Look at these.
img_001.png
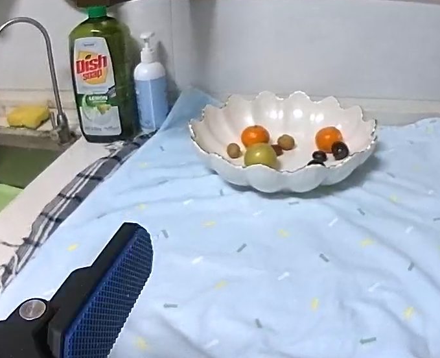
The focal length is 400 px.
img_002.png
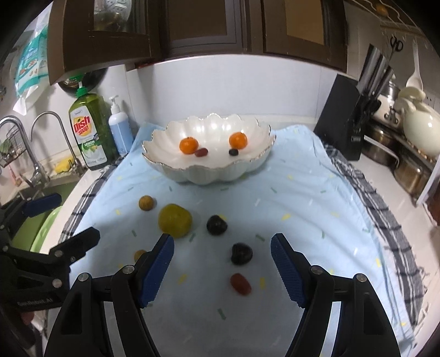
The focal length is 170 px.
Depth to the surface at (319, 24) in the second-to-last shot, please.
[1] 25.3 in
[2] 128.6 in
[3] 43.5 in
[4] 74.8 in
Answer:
1
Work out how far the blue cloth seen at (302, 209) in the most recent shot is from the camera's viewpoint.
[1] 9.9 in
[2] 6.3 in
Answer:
1
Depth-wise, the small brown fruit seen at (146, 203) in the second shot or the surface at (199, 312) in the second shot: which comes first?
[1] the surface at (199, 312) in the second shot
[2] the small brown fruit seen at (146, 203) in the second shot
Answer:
1
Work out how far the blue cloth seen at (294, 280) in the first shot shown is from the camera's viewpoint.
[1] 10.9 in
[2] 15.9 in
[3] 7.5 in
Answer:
2
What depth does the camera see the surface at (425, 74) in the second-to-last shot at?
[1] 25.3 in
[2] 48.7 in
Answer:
1
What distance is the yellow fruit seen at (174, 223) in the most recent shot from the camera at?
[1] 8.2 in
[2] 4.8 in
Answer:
1
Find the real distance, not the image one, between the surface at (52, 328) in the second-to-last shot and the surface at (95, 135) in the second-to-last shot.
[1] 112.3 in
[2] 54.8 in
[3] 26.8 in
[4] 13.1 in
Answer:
3
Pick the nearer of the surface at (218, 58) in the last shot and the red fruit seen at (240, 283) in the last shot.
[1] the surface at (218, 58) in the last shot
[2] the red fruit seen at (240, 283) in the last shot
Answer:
2
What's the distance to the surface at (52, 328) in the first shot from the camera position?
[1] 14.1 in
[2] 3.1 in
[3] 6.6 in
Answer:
2
